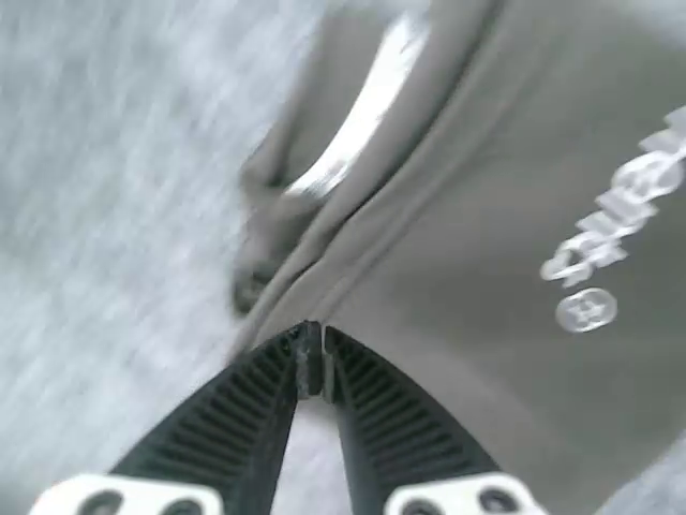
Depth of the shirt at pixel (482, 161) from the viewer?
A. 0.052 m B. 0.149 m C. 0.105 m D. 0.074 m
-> B. 0.149 m
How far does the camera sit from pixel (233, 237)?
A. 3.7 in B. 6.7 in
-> B. 6.7 in
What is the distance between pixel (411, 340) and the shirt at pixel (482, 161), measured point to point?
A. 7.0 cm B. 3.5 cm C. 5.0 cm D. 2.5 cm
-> A. 7.0 cm
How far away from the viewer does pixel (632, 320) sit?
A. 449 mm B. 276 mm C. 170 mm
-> C. 170 mm
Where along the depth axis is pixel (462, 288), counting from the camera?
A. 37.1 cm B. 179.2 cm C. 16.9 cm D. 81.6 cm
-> C. 16.9 cm
